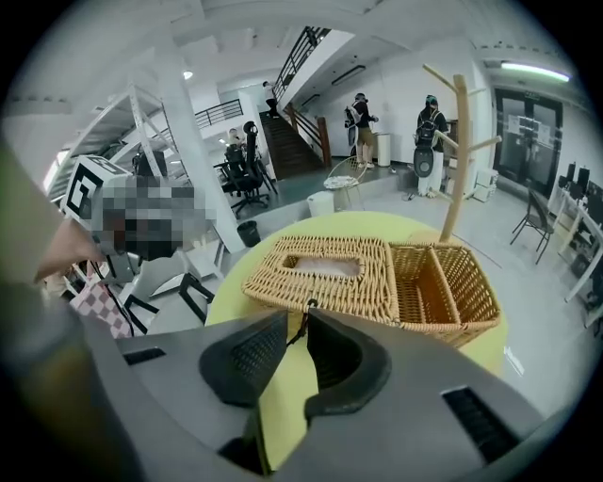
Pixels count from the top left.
Depth-wise, which is further back, the spot at pixel (397, 123) or the spot at pixel (211, 197)?
the spot at pixel (397, 123)
Which object lies further away from the lens, the spot at pixel (287, 124) or the spot at pixel (232, 152)?
the spot at pixel (287, 124)
Work out how far the spot at pixel (366, 229) is from the camera's viewpoint.
0.38 m
Tell me how far it is between the spot at pixel (235, 173) and the spot at pixel (366, 229).
3.32 m
